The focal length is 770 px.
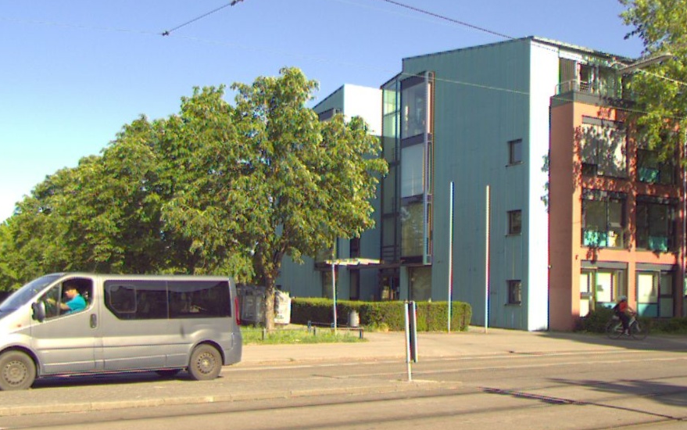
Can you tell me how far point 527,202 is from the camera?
37166mm

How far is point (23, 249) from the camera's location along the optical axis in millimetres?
53023

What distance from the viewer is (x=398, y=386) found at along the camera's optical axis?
38.6ft

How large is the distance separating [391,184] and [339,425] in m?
45.0

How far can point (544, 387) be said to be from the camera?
40.3ft

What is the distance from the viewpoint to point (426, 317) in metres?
33.5

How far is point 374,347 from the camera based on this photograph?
2181 cm

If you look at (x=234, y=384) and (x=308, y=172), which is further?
(x=308, y=172)

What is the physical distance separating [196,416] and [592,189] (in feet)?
106

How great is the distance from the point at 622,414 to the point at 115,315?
810cm

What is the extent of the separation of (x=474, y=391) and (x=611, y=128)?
30148mm

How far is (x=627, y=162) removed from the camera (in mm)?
39063

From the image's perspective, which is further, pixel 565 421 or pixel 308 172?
pixel 308 172

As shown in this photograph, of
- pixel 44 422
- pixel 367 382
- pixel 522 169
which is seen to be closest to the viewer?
pixel 44 422

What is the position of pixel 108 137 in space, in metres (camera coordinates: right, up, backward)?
(-13.24, 4.23, -42.64)

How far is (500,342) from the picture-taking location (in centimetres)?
2564

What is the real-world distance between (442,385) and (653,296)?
3083 centimetres

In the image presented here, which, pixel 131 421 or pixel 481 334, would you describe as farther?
pixel 481 334

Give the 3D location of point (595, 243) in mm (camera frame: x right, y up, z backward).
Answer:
(11739, -1345, -37581)

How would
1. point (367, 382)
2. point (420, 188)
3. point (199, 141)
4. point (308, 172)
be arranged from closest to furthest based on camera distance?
1. point (367, 382)
2. point (308, 172)
3. point (199, 141)
4. point (420, 188)

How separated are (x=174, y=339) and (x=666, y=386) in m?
8.24

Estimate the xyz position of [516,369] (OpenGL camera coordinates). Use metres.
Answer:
(3.38, -2.94, -15.40)

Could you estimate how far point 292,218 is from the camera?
25.0 metres
